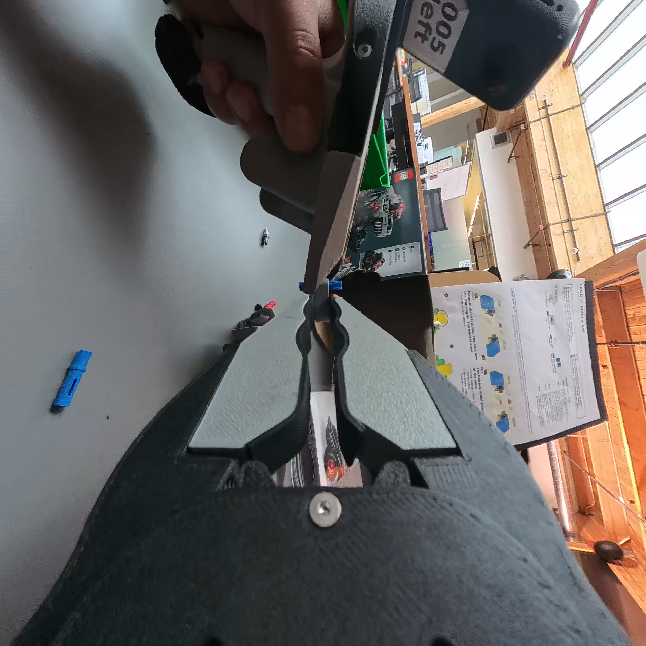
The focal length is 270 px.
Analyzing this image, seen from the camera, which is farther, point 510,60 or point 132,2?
point 132,2

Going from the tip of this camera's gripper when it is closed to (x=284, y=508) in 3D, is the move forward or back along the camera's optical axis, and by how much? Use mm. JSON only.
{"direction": "back", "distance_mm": 103}

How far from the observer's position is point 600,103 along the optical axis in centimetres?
460.7

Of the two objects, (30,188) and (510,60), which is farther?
(510,60)

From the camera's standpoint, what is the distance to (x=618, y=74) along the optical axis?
427.4 cm

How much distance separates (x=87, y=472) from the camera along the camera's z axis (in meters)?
0.119

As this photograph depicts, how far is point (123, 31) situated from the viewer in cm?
15.7

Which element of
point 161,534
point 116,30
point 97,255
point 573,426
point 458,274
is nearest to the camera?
point 161,534

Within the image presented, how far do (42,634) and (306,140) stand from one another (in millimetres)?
158

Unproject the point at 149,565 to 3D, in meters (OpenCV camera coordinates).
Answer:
(-0.027, 0.038, 0.043)

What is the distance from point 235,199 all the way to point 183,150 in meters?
0.051

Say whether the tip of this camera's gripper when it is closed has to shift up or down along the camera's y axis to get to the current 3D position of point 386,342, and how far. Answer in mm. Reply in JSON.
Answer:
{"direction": "down", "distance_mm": 21}

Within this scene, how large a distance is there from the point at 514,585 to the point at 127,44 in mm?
275

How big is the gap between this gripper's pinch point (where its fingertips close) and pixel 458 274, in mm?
405

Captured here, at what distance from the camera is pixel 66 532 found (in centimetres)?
11.0

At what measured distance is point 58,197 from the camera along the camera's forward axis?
0.120 metres

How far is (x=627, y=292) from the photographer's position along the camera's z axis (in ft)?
12.169

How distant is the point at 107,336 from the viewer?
5.19 inches

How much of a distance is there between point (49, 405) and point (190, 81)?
176 millimetres

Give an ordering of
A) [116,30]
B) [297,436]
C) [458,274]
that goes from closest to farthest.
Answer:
[297,436]
[116,30]
[458,274]

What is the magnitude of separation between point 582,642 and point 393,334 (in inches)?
13.82

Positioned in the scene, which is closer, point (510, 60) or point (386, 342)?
point (386, 342)

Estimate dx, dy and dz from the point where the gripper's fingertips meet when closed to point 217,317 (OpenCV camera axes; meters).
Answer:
(-0.077, 0.010, 0.046)

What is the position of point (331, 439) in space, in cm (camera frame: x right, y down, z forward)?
(0.9, 12.8, 29.9)

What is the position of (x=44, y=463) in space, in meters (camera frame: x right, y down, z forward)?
(-0.109, 0.055, 0.106)

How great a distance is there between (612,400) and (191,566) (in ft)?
19.477

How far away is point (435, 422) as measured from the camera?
71 millimetres
